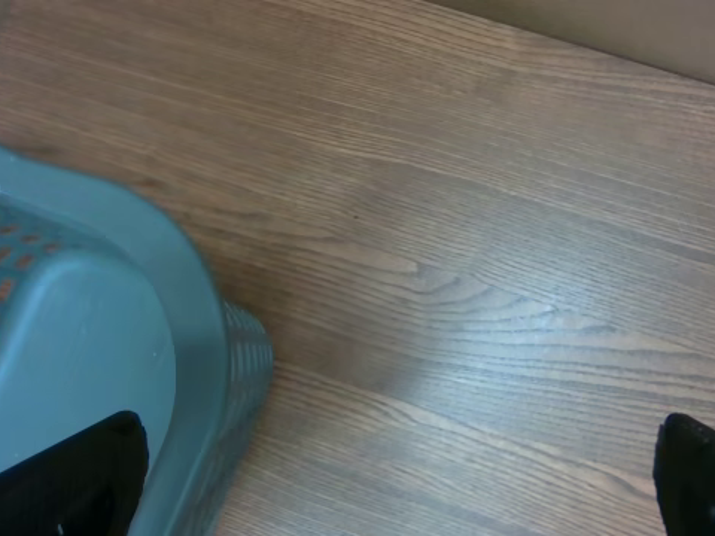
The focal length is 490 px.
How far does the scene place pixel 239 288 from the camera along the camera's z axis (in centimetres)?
45.7

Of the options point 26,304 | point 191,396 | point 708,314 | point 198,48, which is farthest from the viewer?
point 198,48

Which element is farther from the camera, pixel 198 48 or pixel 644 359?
pixel 198 48

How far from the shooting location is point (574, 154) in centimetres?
44.4

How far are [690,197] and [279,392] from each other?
1.384 ft

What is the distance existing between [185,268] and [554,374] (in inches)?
14.02

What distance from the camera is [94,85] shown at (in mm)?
498

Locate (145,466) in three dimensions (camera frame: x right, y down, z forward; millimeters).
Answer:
(-42, 39, 98)

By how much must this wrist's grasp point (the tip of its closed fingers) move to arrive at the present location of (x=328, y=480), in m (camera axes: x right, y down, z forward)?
(-0.031, 0.153, 0.332)

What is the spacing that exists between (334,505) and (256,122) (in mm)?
361

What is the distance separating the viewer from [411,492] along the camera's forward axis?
41.9cm

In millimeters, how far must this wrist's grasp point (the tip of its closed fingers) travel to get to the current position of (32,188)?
163

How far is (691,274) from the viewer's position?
1.377 feet

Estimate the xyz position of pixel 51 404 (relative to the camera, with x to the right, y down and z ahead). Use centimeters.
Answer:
(-26.6, 11.9, 43.9)

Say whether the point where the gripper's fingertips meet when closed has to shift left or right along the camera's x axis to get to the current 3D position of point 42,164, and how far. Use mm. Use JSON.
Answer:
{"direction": "left", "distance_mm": 120}

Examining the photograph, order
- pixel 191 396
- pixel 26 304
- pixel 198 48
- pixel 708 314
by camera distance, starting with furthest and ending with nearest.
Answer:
pixel 198 48, pixel 26 304, pixel 708 314, pixel 191 396

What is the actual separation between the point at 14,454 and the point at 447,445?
14.78 inches

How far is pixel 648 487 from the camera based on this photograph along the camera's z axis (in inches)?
3.36

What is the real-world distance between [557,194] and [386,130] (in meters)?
0.17

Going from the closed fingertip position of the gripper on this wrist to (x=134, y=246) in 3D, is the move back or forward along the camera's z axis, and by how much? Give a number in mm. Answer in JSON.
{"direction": "forward", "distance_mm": 79}

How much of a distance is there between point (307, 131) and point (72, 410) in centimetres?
32.6

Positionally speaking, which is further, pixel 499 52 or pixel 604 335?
pixel 499 52

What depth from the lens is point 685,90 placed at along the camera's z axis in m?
0.44

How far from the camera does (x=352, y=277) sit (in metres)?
0.45

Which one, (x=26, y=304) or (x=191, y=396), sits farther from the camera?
(x=26, y=304)

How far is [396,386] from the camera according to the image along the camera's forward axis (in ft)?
1.42

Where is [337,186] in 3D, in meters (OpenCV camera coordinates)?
(-0.018, -0.077, 0.461)
